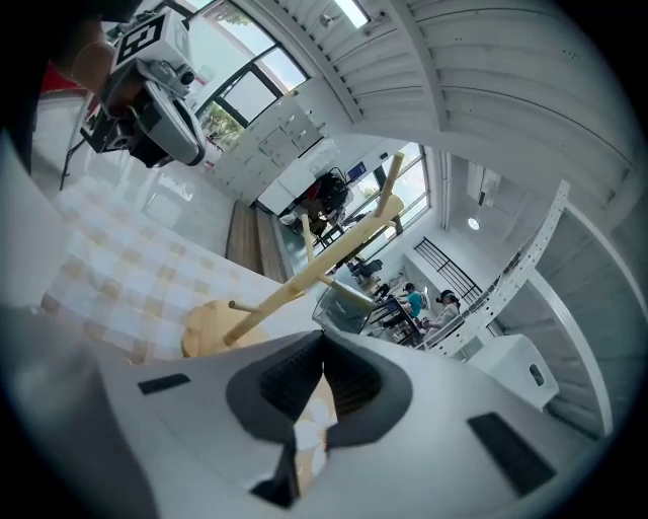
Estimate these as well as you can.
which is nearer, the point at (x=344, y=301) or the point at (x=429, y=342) The point at (x=344, y=301).
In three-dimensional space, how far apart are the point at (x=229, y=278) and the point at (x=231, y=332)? Around 161 millimeters.
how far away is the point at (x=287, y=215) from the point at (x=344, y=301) Around 3003 millimeters.
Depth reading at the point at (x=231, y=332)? Around 208 millimeters.
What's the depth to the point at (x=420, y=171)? Around 3860 millimeters.
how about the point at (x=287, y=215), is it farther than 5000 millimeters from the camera No.
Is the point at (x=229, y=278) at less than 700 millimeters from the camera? Yes.
